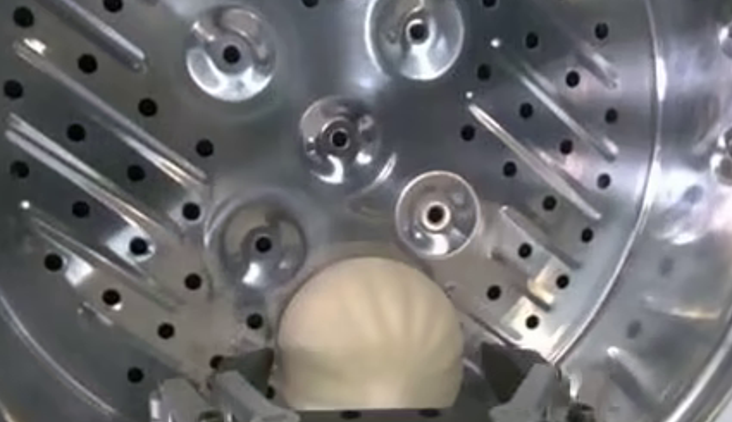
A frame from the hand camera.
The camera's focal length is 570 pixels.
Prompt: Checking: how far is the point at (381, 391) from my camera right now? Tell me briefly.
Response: That's 0.229 m.

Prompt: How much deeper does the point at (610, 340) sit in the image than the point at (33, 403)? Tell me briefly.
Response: Approximately 0.046 m.

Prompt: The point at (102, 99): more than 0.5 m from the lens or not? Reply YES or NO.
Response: NO

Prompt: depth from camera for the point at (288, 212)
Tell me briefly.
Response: That's 0.228 m.

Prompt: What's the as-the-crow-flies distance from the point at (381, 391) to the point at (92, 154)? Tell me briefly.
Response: The distance is about 0.145 m.

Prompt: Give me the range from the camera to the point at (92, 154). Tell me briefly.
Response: Around 0.210 m.

